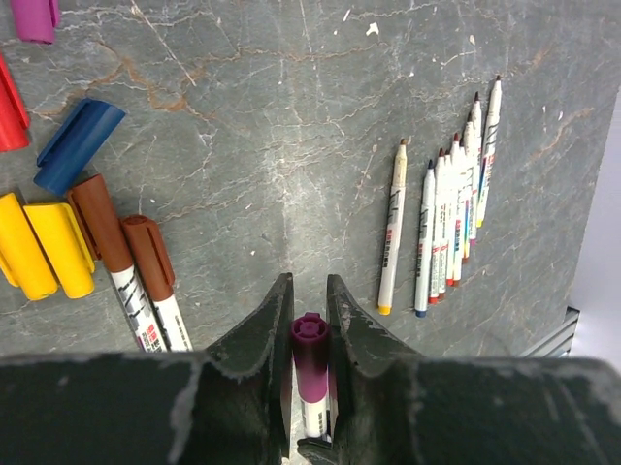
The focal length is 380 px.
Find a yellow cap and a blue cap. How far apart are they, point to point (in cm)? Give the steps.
Yellow cap: pixel (52, 220), depth ≈ 14.4 cm
Blue cap: pixel (93, 120), depth ≈ 14.5 cm
Gap in the image plane ≈ 4.1 cm
Depth gap = 14.5 − 14.4 = 0.1 cm
Distance = √(gap in the image plane² + depth gap²) = √(4.1² + 0.1²) = 4.1 cm
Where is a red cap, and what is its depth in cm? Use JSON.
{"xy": [20, 121], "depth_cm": 13.6}
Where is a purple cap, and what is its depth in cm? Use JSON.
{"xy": [309, 329], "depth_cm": 11.7}
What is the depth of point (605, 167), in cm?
57.5
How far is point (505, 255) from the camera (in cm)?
42.2
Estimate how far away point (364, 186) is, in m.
0.259
